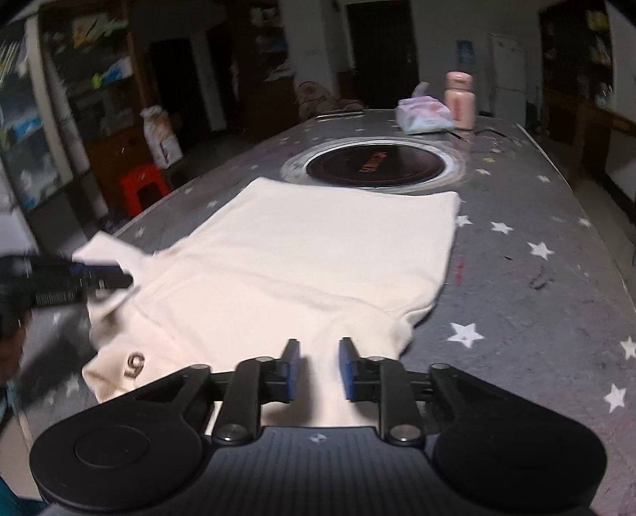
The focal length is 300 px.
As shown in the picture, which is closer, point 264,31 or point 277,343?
point 277,343

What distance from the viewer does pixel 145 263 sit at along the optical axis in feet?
0.932

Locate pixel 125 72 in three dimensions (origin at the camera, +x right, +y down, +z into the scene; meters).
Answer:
(-1.518, -1.588, 1.541)

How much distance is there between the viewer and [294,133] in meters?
0.727

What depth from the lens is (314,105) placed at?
3.693 m

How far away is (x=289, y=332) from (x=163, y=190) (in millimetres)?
2011

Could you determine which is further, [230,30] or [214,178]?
[230,30]

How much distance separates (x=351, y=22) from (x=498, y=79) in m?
2.438

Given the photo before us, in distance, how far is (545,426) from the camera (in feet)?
0.149

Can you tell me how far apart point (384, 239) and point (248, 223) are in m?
0.157

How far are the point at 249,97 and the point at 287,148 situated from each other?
3505 mm

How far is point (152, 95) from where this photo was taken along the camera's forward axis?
1.876 meters

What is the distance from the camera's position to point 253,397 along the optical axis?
0.072 m

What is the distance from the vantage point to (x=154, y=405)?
0.197 ft

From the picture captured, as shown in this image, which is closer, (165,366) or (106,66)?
(165,366)

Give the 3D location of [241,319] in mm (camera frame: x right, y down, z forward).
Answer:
(-56, 33, 208)

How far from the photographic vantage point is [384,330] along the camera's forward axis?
169 mm
